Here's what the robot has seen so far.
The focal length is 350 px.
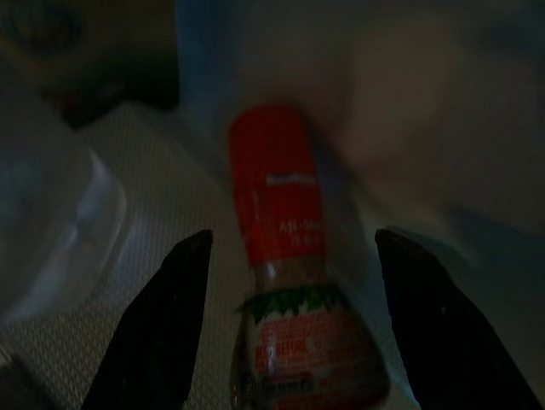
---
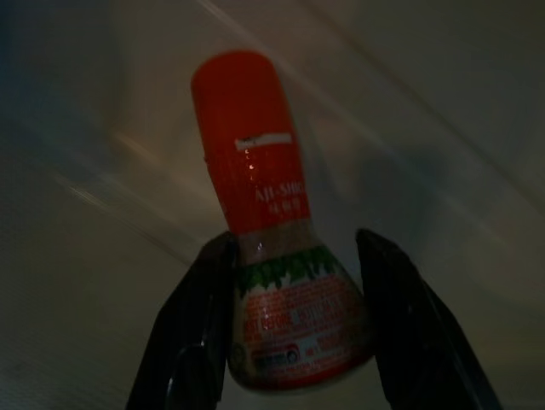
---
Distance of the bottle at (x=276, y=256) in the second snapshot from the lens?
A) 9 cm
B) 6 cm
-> A
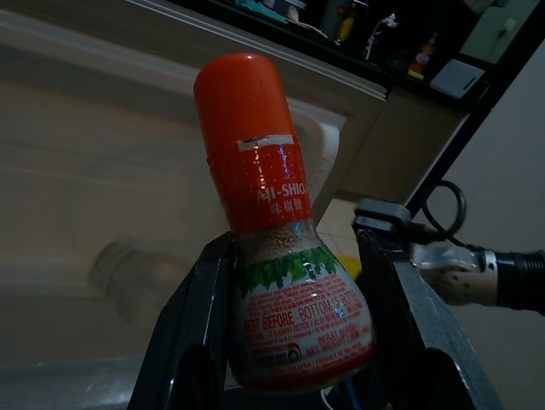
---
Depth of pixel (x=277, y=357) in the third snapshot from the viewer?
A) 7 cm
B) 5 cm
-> A
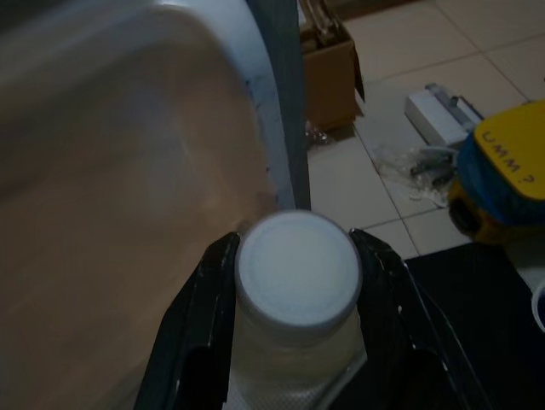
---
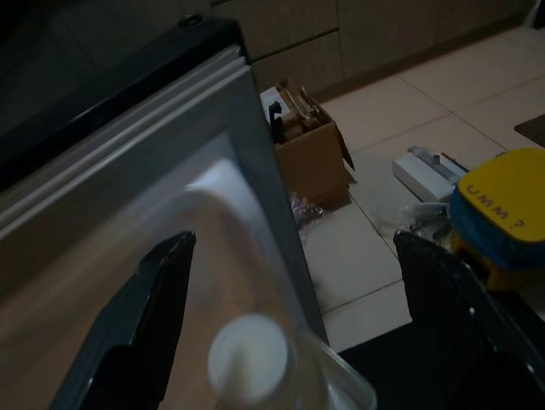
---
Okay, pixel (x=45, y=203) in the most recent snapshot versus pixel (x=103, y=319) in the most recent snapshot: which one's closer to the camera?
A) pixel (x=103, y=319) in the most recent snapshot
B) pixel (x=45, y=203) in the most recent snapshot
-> A
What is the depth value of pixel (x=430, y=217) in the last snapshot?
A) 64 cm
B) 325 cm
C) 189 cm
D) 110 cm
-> D
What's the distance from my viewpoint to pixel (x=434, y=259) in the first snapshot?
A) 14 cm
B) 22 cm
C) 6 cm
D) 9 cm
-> D
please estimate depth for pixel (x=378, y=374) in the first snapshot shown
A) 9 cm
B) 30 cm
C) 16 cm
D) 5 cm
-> A
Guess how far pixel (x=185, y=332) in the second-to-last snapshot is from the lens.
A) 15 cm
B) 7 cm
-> B
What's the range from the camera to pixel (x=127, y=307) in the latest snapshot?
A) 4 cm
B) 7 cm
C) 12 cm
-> B
